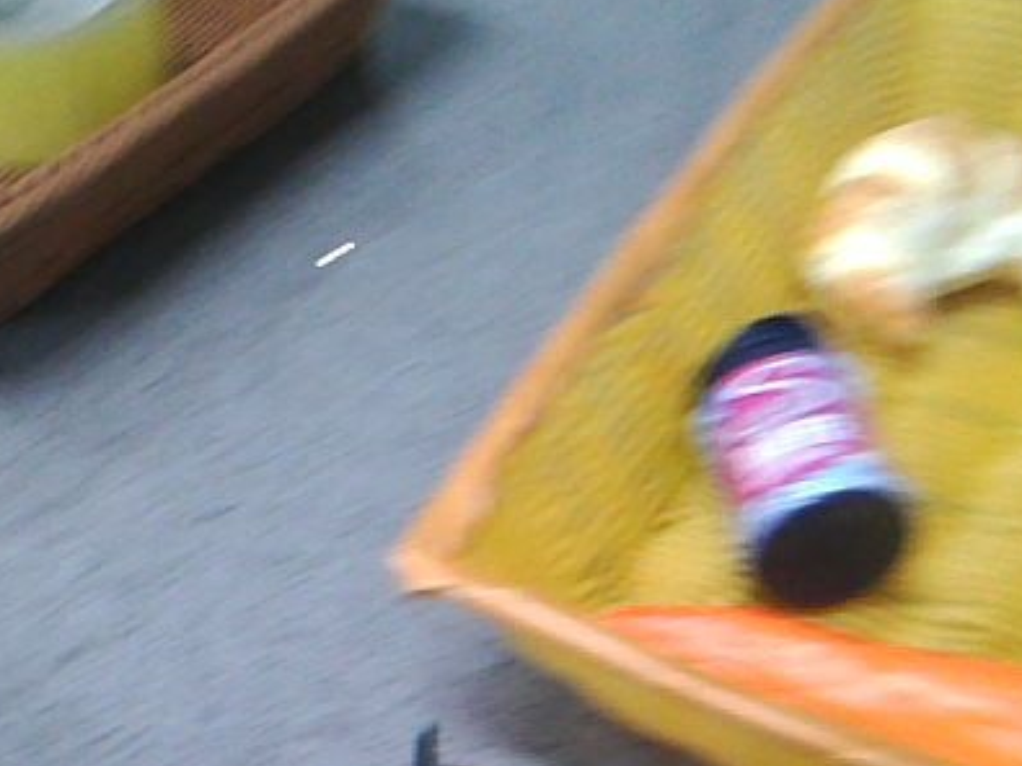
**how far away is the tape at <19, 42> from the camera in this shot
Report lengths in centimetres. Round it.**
about 50 centimetres

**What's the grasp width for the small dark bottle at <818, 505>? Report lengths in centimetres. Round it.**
about 4 centimetres

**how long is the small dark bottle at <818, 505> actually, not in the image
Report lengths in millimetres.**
about 86 millimetres

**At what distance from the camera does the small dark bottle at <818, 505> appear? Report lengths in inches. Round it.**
about 13 inches

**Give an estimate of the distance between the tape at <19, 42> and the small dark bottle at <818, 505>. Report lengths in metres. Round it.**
about 0.35 metres

